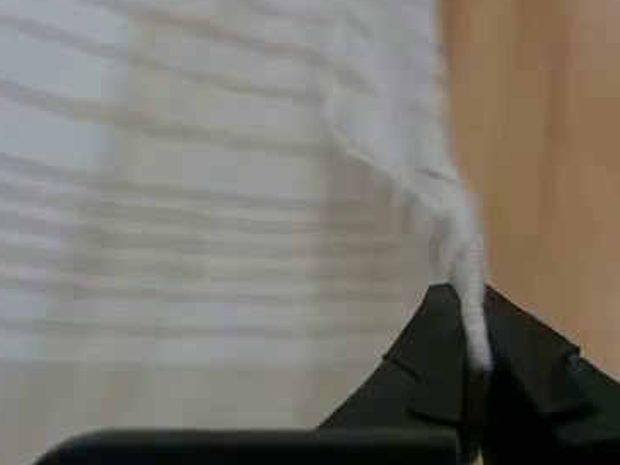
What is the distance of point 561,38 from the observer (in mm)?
256

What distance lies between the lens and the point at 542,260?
0.197 m

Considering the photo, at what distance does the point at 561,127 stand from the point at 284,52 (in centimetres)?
12.4

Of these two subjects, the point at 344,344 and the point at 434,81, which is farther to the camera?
the point at 434,81

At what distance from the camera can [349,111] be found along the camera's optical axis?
196 mm

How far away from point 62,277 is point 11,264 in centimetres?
1.2

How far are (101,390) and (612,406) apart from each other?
12.3 centimetres

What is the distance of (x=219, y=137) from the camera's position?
18.1 cm

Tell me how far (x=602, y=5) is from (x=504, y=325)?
27.6cm

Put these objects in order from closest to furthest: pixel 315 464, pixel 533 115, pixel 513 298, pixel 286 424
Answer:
1. pixel 315 464
2. pixel 286 424
3. pixel 513 298
4. pixel 533 115

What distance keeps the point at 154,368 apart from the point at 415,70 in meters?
0.145

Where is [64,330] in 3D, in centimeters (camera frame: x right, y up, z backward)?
(-5.9, -2.4, -14.9)

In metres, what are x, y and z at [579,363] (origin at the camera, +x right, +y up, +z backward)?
(0.034, -0.017, -0.066)

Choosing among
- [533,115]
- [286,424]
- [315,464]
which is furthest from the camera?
[533,115]

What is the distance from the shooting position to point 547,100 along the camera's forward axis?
23.4 centimetres

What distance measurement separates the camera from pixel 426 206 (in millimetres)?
186

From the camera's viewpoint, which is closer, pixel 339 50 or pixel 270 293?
pixel 270 293

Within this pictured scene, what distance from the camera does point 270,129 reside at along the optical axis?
0.186m

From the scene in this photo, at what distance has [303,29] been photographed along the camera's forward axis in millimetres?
207

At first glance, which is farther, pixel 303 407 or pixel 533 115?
pixel 533 115

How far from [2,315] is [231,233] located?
0.058 meters

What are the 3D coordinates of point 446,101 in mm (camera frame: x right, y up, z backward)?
(55, 53, -216)

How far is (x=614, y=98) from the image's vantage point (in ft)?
0.814
